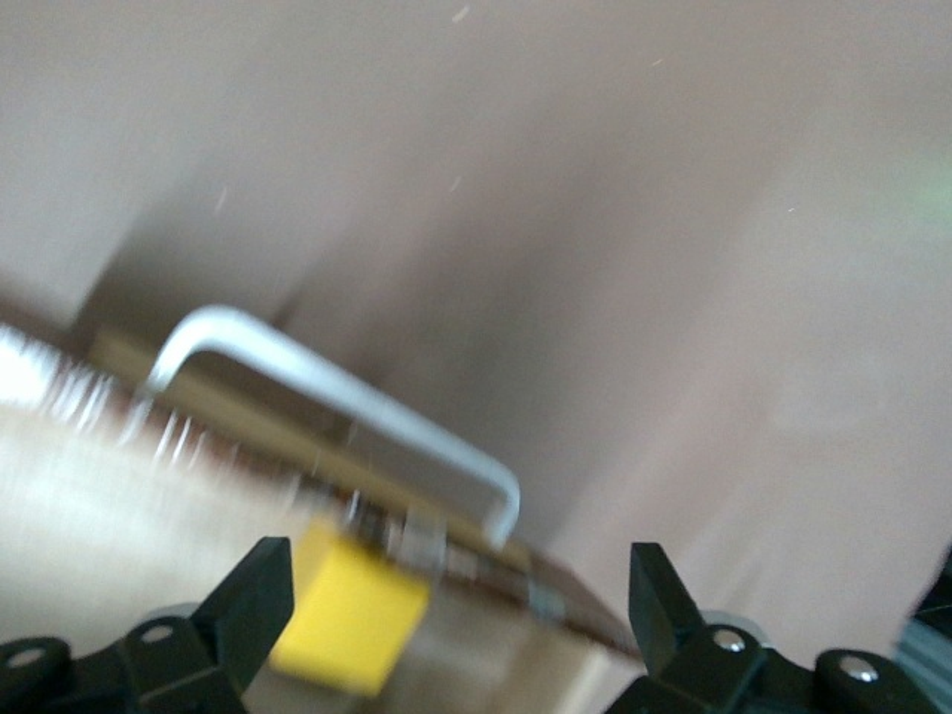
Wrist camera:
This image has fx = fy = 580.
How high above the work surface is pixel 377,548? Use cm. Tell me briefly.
Relative to the work surface, the height of pixel 377,548 is 16.8 centimetres.

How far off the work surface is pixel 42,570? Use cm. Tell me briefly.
Measured up from the work surface, pixel 42,570 is at 11.8 centimetres.

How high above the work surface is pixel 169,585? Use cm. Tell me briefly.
Pixel 169,585 is 11.8 centimetres above the work surface.

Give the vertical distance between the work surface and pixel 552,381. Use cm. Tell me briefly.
Measured up from the work surface, pixel 552,381 is at 0.0 centimetres.

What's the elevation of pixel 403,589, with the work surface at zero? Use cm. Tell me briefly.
Pixel 403,589 is 16.3 centimetres above the work surface.

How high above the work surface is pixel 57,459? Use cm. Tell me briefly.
Pixel 57,459 is 11.7 centimetres above the work surface.

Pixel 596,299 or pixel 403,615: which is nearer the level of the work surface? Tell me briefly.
Of pixel 596,299 and pixel 403,615, pixel 596,299 is lower.

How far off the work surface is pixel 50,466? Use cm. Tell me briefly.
Pixel 50,466 is 11.7 centimetres above the work surface.

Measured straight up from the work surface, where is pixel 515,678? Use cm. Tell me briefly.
Pixel 515,678 is 12.5 centimetres above the work surface.

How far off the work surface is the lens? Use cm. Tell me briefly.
The camera is 38.4 centimetres above the work surface.

